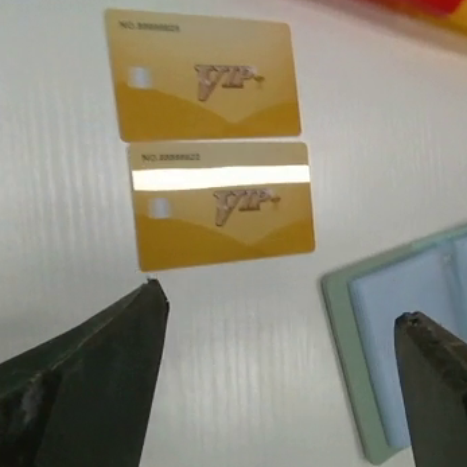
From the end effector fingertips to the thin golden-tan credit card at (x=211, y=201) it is one hundred millimetres.
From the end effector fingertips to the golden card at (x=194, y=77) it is one hundred thirty-two millimetres.
